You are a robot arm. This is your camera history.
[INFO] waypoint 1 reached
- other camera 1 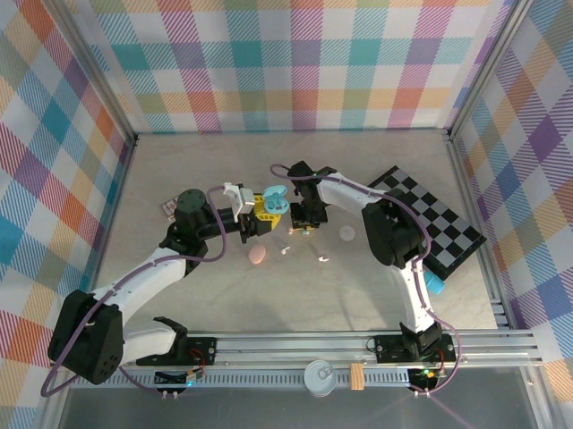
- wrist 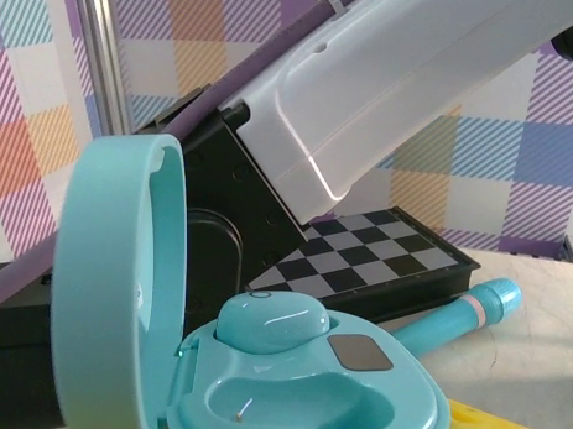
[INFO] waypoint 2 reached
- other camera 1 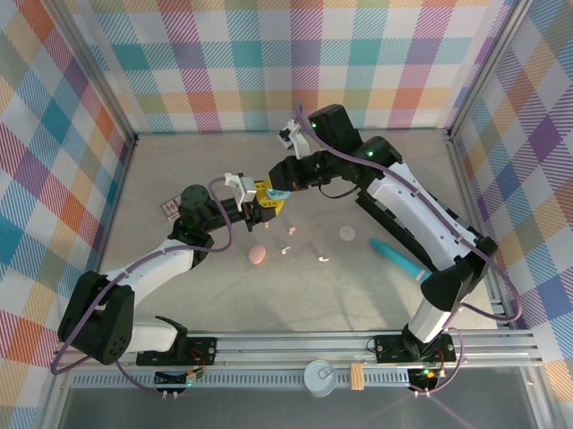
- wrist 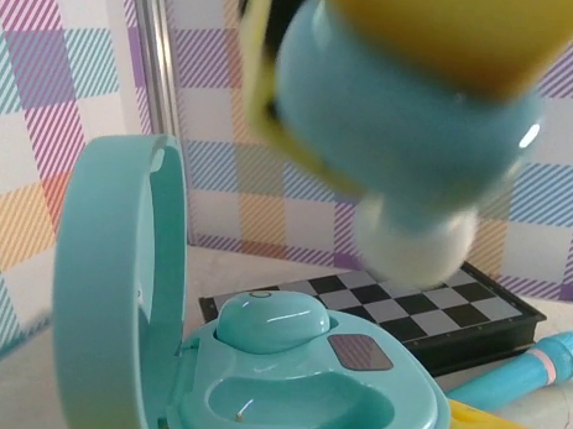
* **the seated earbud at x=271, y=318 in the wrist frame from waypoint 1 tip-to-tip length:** 0.8 inches
